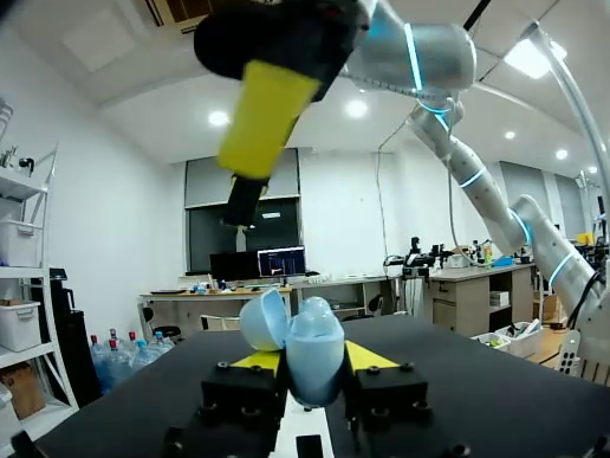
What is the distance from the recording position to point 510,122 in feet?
6.84

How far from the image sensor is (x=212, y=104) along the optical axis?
2030 millimetres

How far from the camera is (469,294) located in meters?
1.55

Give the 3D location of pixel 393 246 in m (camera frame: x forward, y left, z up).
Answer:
(3.040, -1.124, -0.216)

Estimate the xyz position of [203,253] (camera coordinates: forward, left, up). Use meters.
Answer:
(3.124, 1.352, -0.313)

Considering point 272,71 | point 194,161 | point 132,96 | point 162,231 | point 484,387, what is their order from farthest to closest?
point 194,161
point 162,231
point 132,96
point 484,387
point 272,71

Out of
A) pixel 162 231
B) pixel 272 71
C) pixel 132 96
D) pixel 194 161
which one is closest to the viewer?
pixel 272 71

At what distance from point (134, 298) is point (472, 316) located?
3.19m

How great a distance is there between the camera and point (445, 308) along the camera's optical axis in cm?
167.8

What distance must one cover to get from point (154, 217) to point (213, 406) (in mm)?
3259

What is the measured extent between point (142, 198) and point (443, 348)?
3093mm

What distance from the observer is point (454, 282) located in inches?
62.50

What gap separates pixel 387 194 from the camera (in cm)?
316.6

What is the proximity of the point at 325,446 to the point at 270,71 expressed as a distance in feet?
0.92

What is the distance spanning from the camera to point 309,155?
3242 millimetres

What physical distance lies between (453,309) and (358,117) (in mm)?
2121

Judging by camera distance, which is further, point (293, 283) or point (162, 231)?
point (162, 231)

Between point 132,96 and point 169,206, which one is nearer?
point 132,96

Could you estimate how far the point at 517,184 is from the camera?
3.07 metres

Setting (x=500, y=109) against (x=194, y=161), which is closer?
(x=500, y=109)

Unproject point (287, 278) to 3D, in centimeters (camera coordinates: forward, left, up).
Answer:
(281.1, 19.8, -56.7)

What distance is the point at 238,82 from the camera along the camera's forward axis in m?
1.79

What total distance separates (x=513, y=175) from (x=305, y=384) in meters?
4.79
